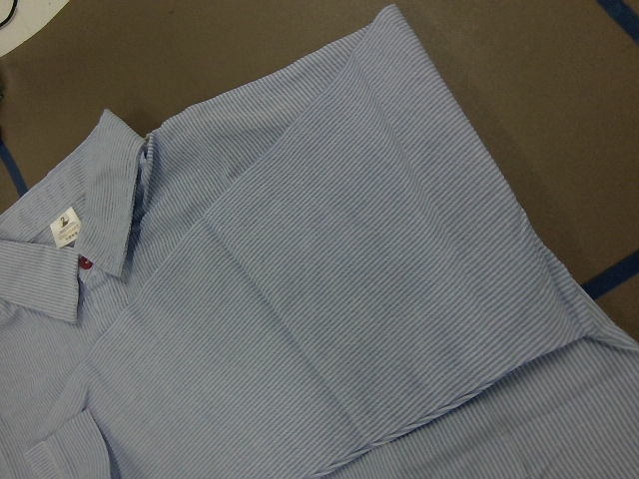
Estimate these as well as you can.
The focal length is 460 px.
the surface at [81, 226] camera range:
13.9 inches
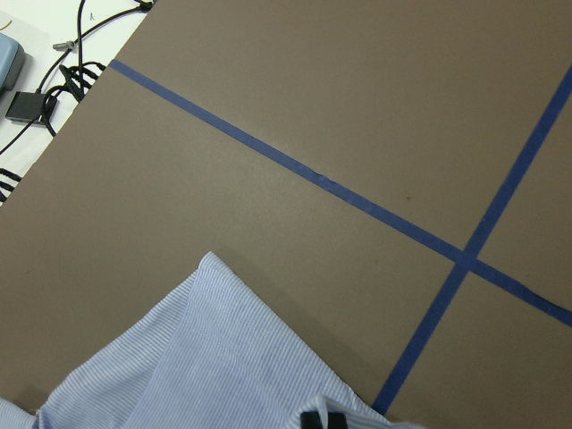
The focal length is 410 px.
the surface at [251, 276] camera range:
13.0 inches
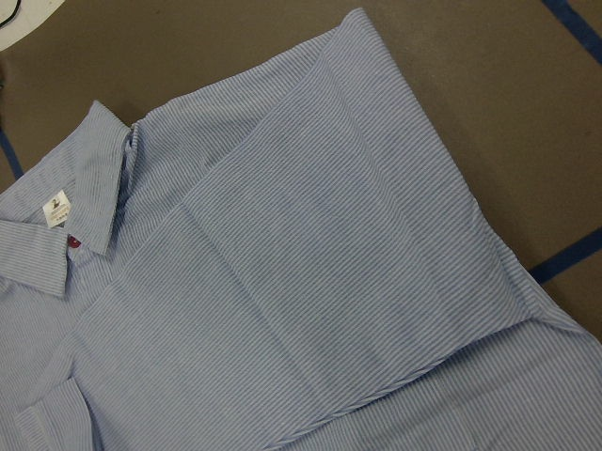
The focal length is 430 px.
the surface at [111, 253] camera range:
13.5 inches
